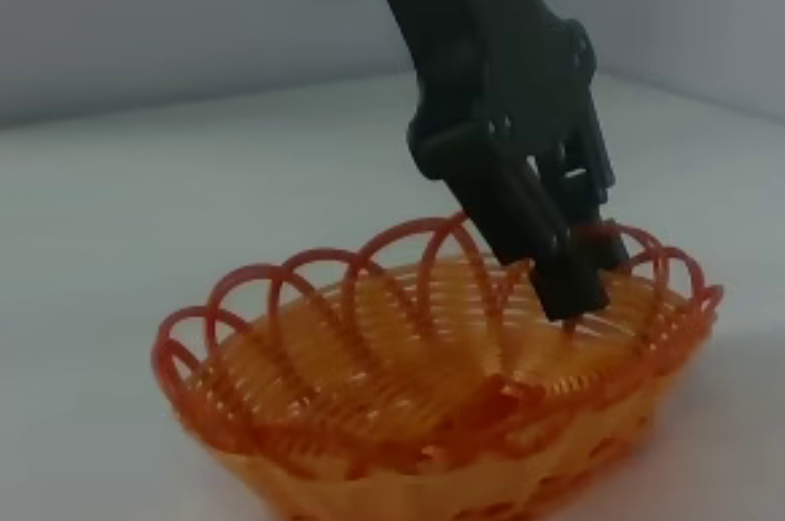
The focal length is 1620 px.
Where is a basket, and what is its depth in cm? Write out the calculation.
Pixel: (399, 398)
Edges: (213, 451), (716, 311)
Size in pixels = sqrt((716 - 213)^2 + (451 - 311)^2) = 522 px
True size: about 14.0 cm
Distance = focal length * true size / size in pixels = 1620 * 14.0 / 522 = 43.4 cm
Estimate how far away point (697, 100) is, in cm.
87.3
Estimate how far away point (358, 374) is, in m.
0.464
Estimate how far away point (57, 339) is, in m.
0.562
